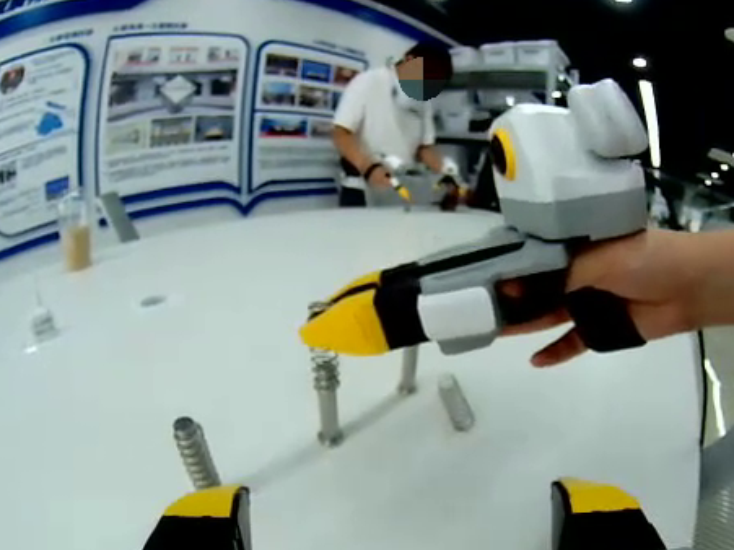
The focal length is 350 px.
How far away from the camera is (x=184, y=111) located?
1.744 m

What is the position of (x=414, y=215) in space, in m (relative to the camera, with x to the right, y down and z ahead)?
(0.177, -0.229, 1.301)

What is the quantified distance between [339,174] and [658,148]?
15.380 ft

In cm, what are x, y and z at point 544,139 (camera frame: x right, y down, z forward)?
(7.2, -6.0, 12.4)

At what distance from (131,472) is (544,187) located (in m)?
0.277

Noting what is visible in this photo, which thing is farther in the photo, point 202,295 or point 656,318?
point 202,295

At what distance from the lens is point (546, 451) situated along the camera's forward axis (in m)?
0.190

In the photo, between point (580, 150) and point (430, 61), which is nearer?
point (580, 150)

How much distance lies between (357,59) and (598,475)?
117.79 inches

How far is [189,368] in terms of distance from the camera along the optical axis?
27.7 centimetres

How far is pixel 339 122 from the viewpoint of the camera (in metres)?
1.389

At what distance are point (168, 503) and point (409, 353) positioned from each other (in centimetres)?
19.6

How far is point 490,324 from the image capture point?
0.429 ft

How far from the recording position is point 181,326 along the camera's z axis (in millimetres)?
355

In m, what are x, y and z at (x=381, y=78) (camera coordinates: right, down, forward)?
(0.047, -0.880, 1.363)

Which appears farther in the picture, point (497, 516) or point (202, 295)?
point (202, 295)

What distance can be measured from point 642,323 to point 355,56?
2937mm

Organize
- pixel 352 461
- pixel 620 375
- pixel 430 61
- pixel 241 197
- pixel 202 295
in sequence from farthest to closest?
pixel 241 197
pixel 430 61
pixel 202 295
pixel 620 375
pixel 352 461

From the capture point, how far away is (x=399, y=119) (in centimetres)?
145.1

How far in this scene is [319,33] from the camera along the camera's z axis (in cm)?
214.9

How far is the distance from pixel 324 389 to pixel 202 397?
4.80 inches

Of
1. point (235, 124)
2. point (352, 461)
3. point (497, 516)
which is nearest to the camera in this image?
point (497, 516)

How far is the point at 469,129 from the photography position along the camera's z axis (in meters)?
2.336
